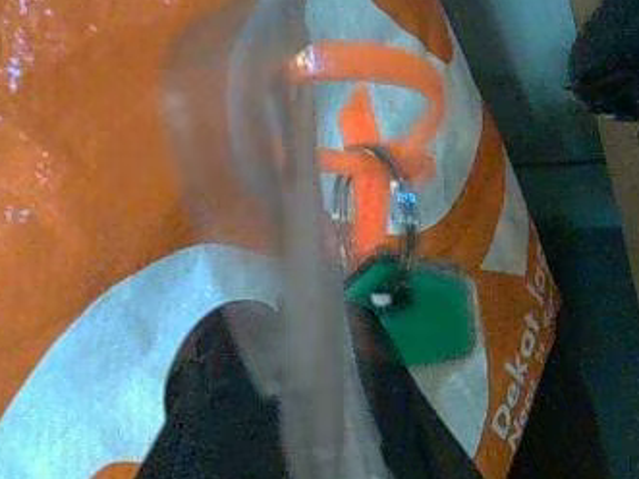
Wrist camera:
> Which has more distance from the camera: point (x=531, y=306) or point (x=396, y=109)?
Point (x=531, y=306)
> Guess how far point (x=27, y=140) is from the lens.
Roughly 0.185 m
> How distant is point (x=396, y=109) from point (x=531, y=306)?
Roughly 0.136 m
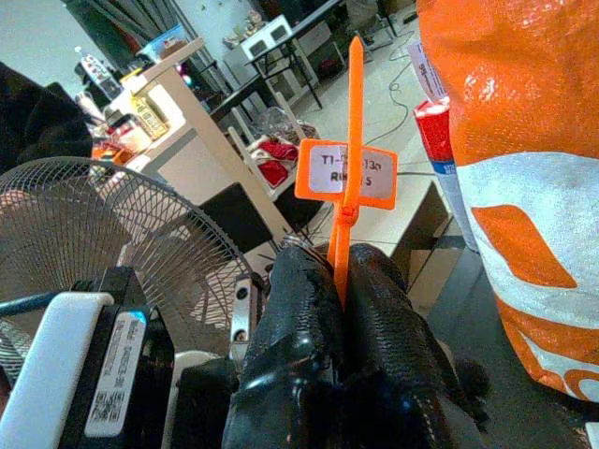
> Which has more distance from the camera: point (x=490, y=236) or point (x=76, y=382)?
Point (x=490, y=236)
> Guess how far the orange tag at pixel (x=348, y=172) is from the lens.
Roughly 0.095 m
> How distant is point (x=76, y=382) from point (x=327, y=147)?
Roughly 0.083 m
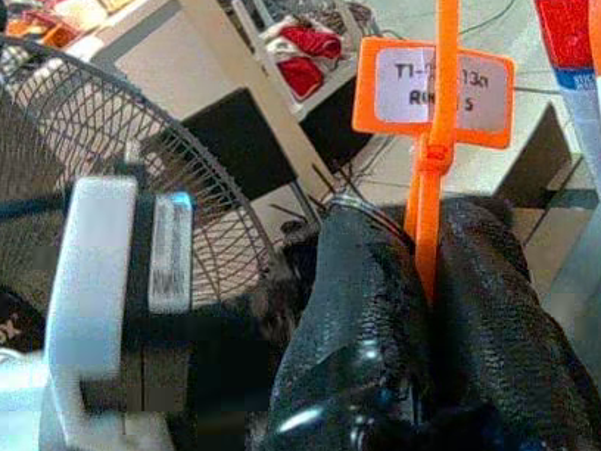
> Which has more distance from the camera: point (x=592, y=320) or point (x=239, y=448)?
Point (x=592, y=320)
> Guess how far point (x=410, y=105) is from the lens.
Roughly 0.098 m
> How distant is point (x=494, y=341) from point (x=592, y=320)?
Roughly 0.401 m
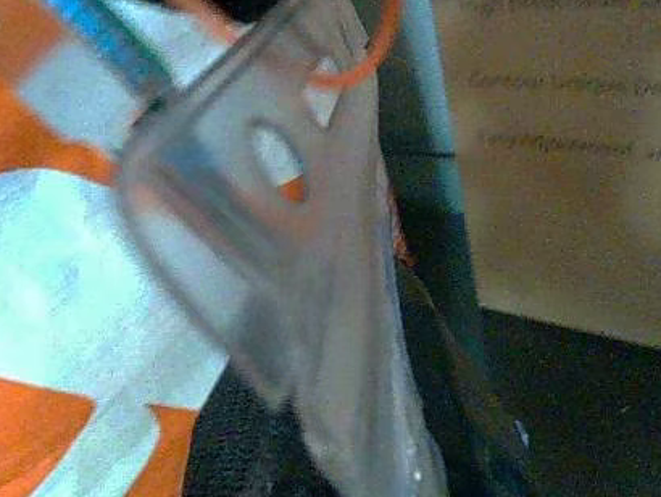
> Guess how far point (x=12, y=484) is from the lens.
Roughly 0.208 m
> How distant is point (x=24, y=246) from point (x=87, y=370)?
Roughly 0.048 m
